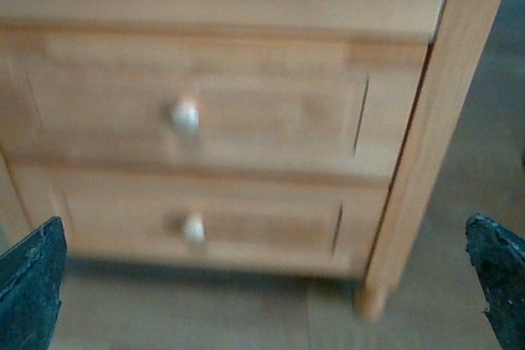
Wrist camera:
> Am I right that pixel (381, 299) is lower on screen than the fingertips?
yes
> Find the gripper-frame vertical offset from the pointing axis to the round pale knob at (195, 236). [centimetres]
29.8 centimetres down
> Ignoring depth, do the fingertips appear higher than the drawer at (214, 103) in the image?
no
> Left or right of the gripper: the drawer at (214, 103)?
left
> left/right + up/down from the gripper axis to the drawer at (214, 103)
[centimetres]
1.3 centimetres to the left; 12.9 centimetres down
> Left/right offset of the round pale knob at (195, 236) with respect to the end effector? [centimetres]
3.4 centimetres to the left
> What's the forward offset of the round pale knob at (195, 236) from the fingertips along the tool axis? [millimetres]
approximately 313 millimetres
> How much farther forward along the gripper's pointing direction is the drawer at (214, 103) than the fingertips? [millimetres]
approximately 295 millimetres
